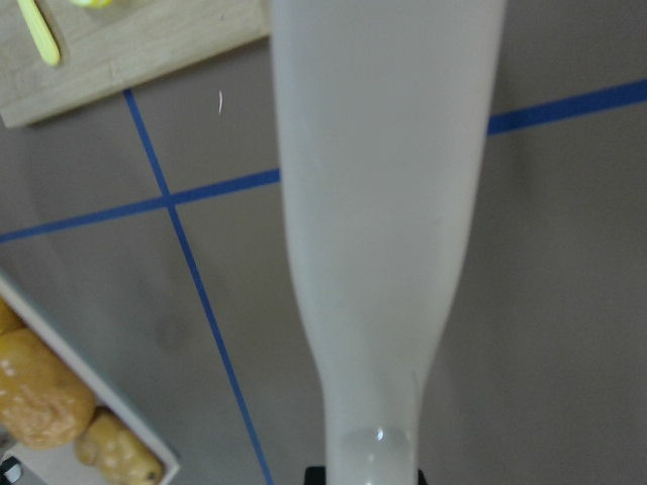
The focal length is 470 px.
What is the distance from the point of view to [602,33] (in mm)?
219

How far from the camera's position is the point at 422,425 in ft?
1.18

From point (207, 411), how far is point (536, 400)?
12.98 inches

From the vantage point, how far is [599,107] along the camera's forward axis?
23.0 centimetres

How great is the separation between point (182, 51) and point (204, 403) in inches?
13.58

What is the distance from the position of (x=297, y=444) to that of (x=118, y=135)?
324mm

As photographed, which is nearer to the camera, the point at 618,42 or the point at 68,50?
the point at 618,42

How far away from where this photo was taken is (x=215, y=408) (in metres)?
0.48

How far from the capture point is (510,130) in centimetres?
25.4

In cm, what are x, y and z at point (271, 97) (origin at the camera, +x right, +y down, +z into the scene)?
(-3.6, -9.8, 31.8)

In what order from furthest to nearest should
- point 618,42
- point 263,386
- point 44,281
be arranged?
point 44,281 > point 263,386 > point 618,42

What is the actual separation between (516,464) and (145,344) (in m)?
0.38

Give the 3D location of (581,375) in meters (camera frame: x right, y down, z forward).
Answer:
(0.156, 0.082, 0.283)

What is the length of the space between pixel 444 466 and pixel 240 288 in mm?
217

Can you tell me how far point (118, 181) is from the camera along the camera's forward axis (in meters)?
0.43

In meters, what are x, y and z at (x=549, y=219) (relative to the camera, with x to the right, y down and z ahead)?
(0.125, -0.012, 0.260)

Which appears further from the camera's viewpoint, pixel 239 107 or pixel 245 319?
pixel 245 319

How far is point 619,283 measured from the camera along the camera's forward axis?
0.26 metres

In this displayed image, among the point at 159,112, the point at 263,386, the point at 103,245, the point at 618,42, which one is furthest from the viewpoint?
the point at 103,245

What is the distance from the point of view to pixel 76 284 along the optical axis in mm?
531

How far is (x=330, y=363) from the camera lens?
141mm

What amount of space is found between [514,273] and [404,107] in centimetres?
18.4

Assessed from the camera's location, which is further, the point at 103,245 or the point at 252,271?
the point at 103,245
